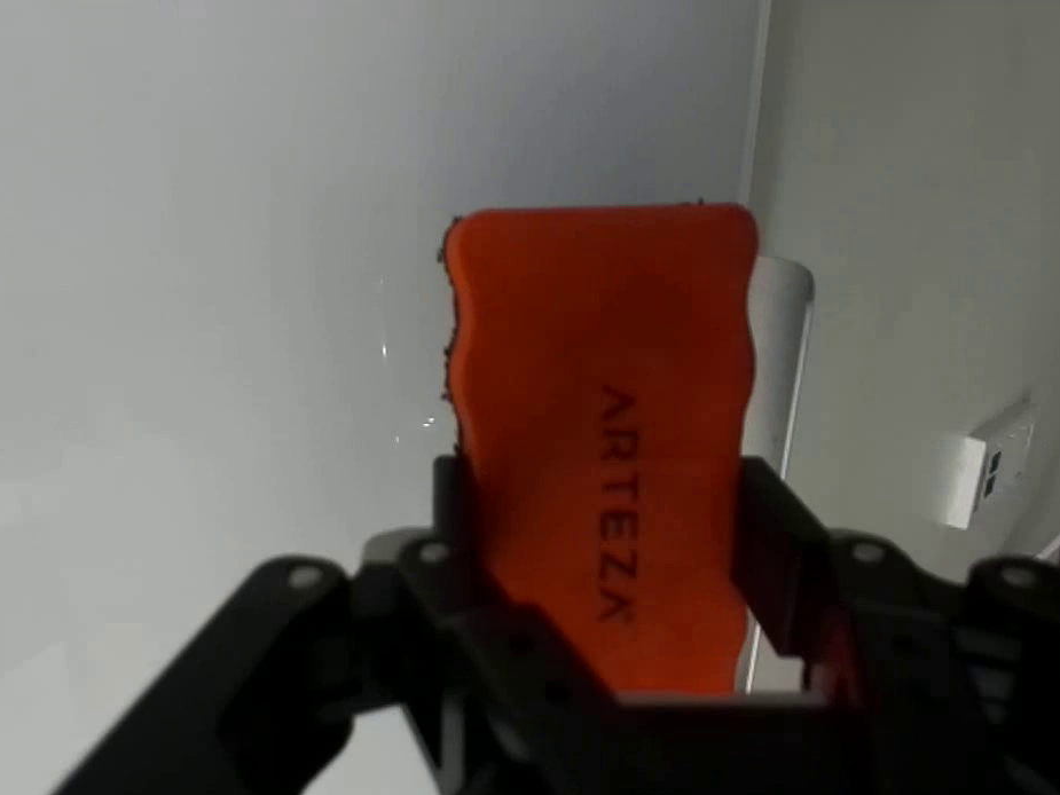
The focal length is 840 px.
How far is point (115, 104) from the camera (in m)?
0.16
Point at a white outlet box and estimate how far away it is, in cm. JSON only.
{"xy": [984, 470], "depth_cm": 60.6}
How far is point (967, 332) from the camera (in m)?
0.54
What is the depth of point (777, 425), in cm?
21.3
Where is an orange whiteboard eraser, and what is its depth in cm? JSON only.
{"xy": [606, 447], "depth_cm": 15.5}
